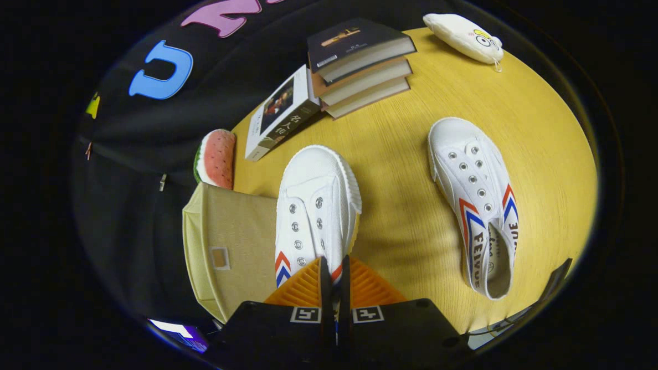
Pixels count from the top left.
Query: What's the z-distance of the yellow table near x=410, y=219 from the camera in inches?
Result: about 8.6 in
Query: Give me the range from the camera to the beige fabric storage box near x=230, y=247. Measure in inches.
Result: about 9.2 in
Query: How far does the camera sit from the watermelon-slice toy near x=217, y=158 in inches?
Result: about 19.7 in
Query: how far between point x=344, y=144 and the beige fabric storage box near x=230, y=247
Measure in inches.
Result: about 10.8 in
